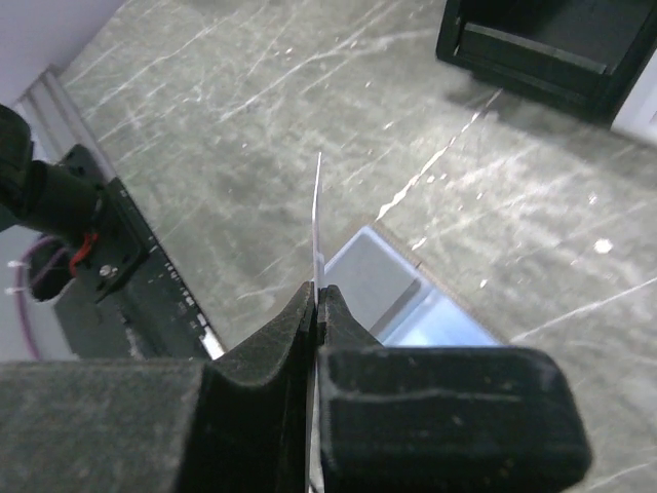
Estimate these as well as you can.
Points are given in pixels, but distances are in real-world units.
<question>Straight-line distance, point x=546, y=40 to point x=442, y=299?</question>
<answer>0.195 meters.</answer>
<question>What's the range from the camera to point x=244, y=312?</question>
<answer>0.309 meters.</answer>
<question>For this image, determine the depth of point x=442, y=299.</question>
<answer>0.249 meters.</answer>
